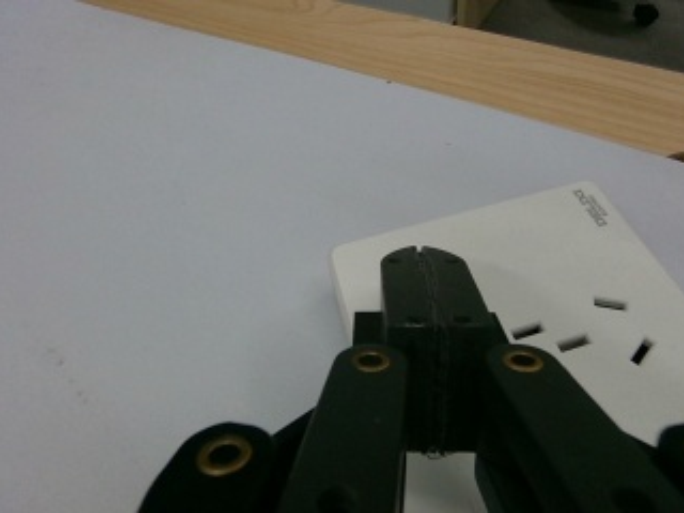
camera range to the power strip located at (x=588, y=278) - 11.7 centimetres
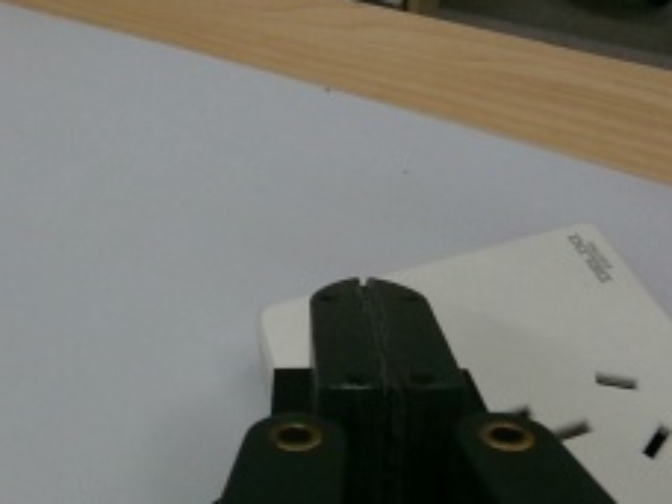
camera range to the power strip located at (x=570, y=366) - 13.1 centimetres
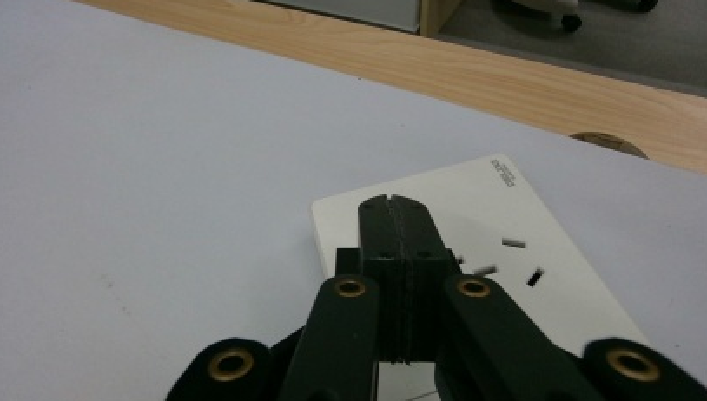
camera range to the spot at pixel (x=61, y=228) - 18.1 centimetres
